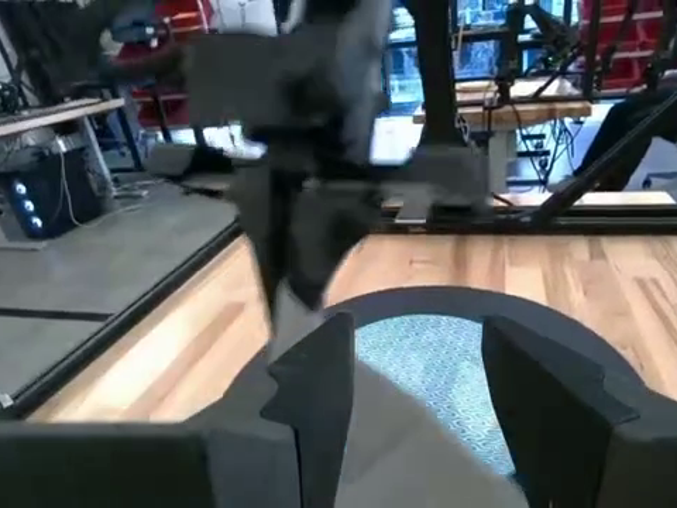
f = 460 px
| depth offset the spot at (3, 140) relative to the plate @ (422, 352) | 107.5 in |
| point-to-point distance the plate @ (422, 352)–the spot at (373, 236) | 13.1 in |
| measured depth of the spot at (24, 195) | 126.3 in |
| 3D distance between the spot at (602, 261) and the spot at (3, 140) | 145.0 in |
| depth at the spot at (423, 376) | 16.3 in |
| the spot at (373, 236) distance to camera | 29.4 in |
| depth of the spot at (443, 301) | 21.3 in |
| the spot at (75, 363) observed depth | 20.6 in |
